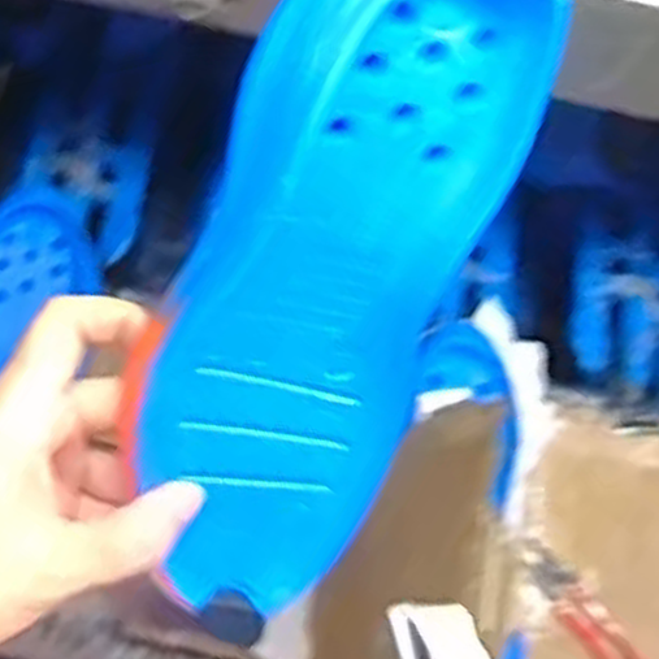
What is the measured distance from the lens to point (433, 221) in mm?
306

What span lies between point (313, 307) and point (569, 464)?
0.435 metres

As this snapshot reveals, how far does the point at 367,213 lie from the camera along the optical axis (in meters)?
0.303

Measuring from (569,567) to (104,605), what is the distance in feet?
0.954

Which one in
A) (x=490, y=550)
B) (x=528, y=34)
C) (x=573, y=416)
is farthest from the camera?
(x=573, y=416)

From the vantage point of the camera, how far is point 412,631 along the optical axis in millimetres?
363

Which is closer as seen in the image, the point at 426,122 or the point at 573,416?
the point at 426,122

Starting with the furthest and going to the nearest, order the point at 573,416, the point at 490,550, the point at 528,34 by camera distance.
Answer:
the point at 573,416 → the point at 490,550 → the point at 528,34

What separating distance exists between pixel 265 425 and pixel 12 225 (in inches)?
12.47

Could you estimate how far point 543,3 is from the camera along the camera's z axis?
0.274m

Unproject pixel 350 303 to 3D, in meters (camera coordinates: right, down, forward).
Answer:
(0.006, -0.009, 0.321)

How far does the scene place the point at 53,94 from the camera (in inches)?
28.92

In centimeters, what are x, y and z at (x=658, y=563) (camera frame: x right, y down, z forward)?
(20.1, 14.3, 69.7)

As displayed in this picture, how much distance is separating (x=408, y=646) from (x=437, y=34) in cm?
20.5

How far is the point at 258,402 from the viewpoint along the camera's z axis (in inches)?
13.25

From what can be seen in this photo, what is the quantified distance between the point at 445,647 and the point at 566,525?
36.9cm

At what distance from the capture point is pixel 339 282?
31.5 centimetres

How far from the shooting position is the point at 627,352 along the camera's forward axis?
775 millimetres

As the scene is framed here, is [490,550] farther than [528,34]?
Yes

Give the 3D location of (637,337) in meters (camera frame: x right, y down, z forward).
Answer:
(0.218, 0.002, 0.779)

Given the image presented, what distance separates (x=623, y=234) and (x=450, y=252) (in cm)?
53.5

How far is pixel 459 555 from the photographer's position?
1.674 ft
